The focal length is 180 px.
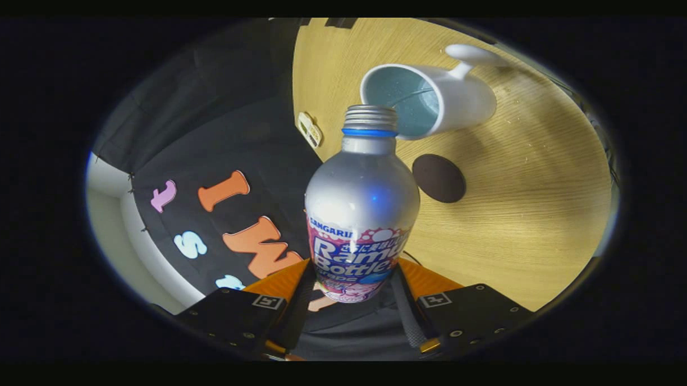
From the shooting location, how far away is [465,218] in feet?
0.676

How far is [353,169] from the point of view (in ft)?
0.260

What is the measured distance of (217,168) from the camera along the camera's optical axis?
576 mm

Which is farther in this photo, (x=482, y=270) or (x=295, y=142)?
(x=295, y=142)

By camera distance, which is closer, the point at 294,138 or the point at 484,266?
the point at 484,266

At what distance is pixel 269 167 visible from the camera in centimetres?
63.8

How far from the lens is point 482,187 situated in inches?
6.29

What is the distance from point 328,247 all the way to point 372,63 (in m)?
0.242

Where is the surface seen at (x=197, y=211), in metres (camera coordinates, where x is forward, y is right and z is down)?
(0.547, -0.572, 0.077)

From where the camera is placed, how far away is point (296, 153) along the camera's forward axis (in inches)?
26.11

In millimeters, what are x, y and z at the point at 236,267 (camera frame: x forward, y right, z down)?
(584, -430, 339)

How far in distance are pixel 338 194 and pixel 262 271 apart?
720 mm

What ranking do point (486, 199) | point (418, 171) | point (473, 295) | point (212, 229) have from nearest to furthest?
point (473, 295), point (486, 199), point (418, 171), point (212, 229)

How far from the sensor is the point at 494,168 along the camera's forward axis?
0.135m

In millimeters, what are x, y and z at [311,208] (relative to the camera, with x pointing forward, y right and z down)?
(90, -16, 9)

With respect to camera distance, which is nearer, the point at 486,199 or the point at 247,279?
the point at 486,199

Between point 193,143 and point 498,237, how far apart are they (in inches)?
36.57

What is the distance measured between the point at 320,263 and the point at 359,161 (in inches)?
2.91

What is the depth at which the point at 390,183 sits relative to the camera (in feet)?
0.259

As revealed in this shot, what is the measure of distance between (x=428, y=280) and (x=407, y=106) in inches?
5.66

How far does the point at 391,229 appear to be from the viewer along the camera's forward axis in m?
0.082

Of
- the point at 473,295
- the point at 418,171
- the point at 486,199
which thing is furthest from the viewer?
the point at 418,171

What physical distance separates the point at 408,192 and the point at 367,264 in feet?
0.162
